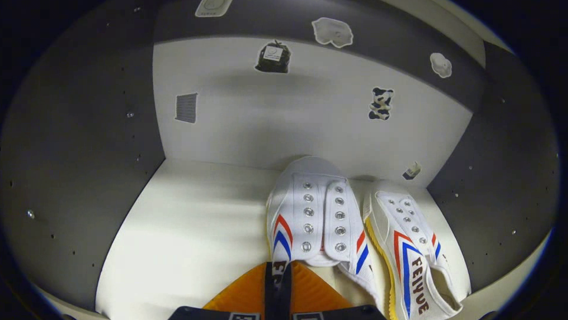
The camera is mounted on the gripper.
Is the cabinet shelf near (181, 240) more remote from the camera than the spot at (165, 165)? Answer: No.
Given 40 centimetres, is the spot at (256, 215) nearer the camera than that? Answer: Yes.
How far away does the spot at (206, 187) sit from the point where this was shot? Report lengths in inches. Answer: Maybe 9.2 inches.
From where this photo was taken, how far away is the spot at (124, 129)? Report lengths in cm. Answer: I'd say 15.4 centimetres.
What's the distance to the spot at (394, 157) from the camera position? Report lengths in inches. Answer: That's 10.7 inches.
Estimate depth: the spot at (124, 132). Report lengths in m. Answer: It's roughly 0.155 metres from the lens.
